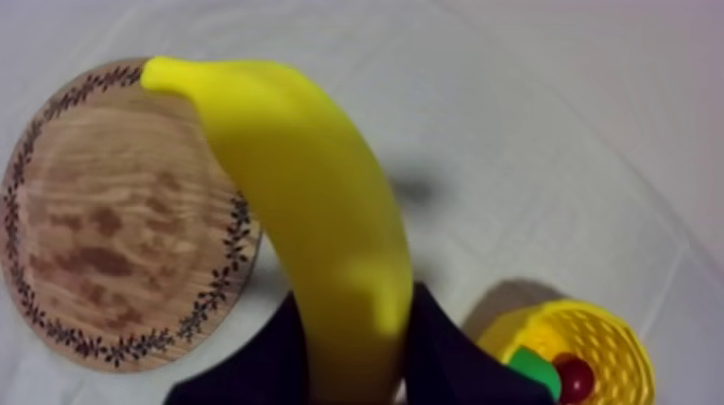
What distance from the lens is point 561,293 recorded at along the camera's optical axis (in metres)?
0.39

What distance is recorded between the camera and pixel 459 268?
37.8cm

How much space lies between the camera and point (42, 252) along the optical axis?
32.0 cm

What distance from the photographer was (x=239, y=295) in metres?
0.34

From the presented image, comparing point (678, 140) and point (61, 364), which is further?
point (678, 140)

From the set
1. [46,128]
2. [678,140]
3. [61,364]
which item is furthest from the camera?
[678,140]

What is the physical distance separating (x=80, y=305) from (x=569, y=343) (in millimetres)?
471

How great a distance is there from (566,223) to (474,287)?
0.12 m

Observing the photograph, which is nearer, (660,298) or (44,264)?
(44,264)

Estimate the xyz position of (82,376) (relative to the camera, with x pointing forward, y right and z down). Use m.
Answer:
(0.306, -0.279, 0.166)

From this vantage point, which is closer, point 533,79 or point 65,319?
point 65,319

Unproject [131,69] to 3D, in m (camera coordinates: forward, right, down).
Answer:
(0.358, -0.245, -0.136)

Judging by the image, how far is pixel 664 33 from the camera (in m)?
0.35

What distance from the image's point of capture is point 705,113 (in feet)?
1.17

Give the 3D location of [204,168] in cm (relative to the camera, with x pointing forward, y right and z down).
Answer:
(35.6, -15.3, -3.2)

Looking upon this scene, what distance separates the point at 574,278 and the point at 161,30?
1.662ft

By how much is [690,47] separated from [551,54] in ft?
0.58

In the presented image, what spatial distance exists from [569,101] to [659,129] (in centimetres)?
11.2

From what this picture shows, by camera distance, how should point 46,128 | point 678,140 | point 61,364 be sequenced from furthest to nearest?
point 678,140 → point 46,128 → point 61,364

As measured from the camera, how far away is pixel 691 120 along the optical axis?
0.36 metres

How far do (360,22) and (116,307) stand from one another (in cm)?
37.1

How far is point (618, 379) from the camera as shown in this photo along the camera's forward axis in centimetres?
31.8

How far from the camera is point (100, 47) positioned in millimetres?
364
